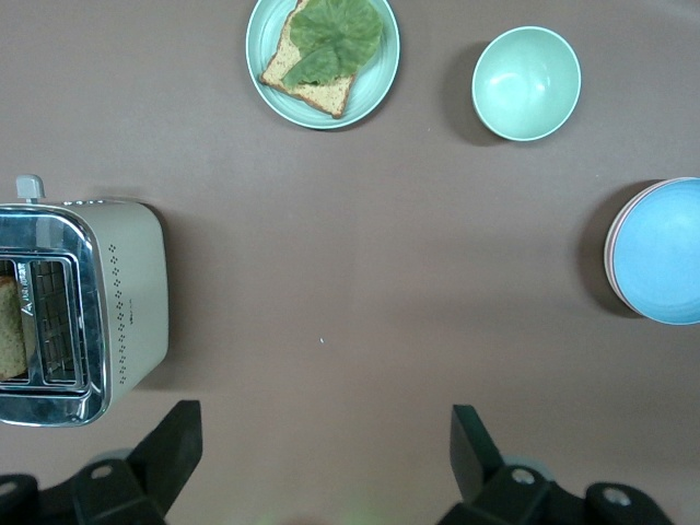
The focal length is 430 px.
gripper has to go left to reach the toaster?
1. No
2. Yes
2.
i need the depth for the toaster
1. 765mm
2. 256mm
3. 443mm
3.
